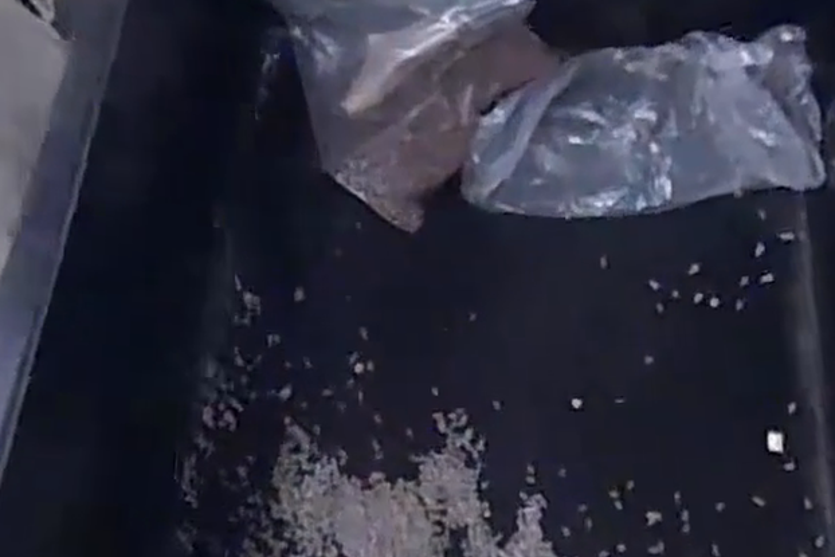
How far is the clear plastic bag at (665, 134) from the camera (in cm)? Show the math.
Endpoints: (465, 164), (821, 114)
Real size ≈ 19.6 cm
Apparent size = √((821 - 465)² + (164 - 114)²) = 359 px
Focal length ≈ 940 px
Distance from the camera = focal length · real size / apparent size = 940 · 19.6 / 359 = 51.3 cm
